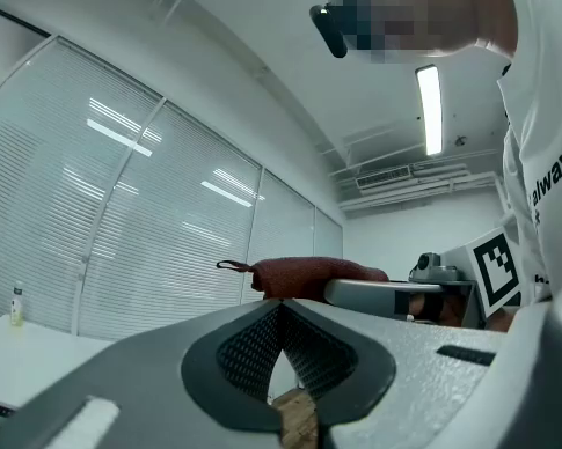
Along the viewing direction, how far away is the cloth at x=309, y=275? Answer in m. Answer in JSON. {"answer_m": 0.16}
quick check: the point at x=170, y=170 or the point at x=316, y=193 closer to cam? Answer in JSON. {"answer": "point at x=170, y=170"}
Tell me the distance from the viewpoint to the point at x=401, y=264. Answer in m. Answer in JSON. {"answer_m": 2.61}
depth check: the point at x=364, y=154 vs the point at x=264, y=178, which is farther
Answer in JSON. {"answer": "point at x=364, y=154"}
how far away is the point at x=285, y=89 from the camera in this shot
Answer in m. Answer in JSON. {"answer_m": 1.95}
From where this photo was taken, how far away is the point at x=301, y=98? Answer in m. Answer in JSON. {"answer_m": 1.90}
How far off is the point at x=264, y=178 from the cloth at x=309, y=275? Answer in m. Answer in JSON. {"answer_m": 1.67}
